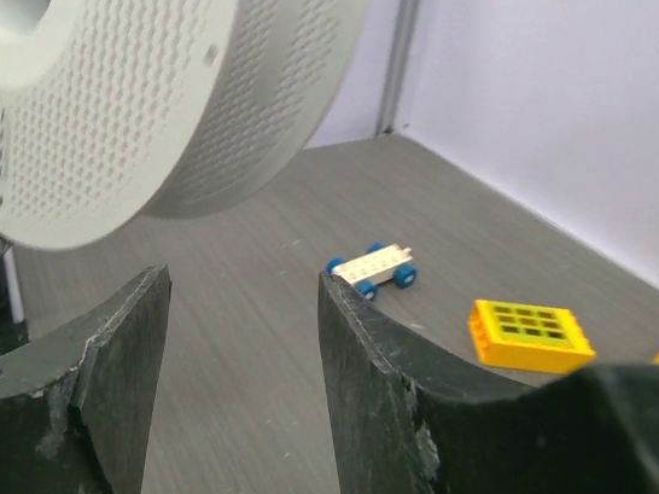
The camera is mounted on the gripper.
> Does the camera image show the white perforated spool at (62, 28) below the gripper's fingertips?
No.
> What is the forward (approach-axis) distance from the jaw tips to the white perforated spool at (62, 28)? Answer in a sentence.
In the gripper's forward direction, the gap from the tips to the white perforated spool at (62, 28) measures 6.4 centimeters.
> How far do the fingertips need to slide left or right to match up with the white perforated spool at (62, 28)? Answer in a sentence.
The TCP must translate sideways to align with the white perforated spool at (62, 28), by 5.5 centimeters left.
